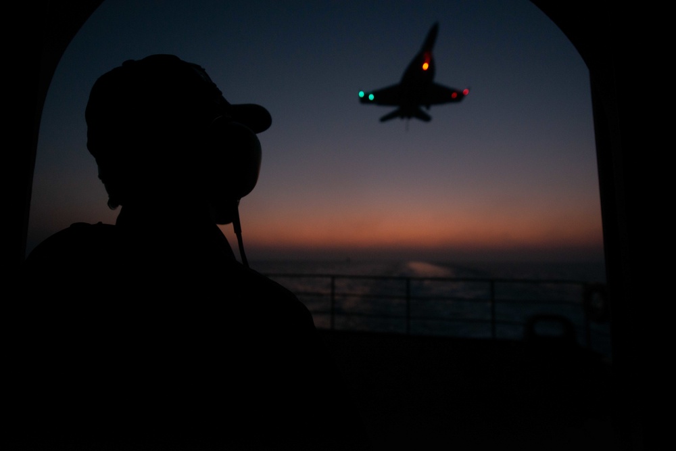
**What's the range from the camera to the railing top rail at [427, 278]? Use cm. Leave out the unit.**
436.7

